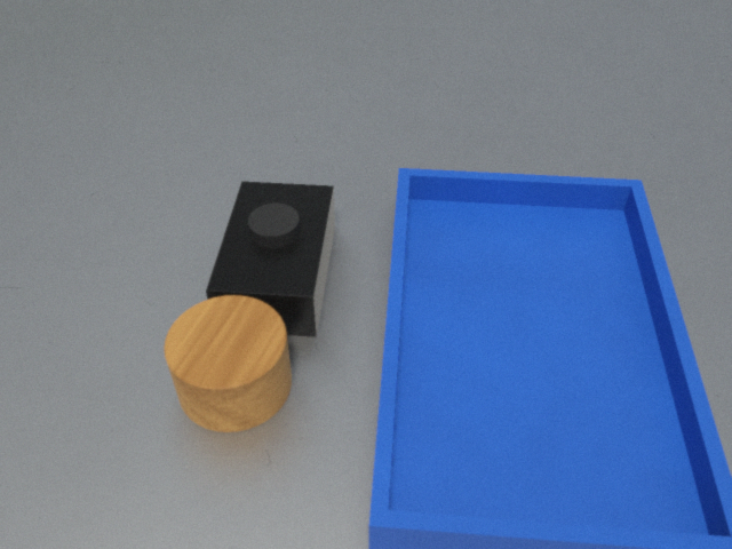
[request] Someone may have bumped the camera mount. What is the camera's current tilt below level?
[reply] roughly 45°
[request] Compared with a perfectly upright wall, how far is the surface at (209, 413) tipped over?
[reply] roughly 0°
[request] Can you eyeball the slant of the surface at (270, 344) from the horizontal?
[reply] roughly 0°
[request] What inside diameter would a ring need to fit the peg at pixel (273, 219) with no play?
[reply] roughly 1.0 inches
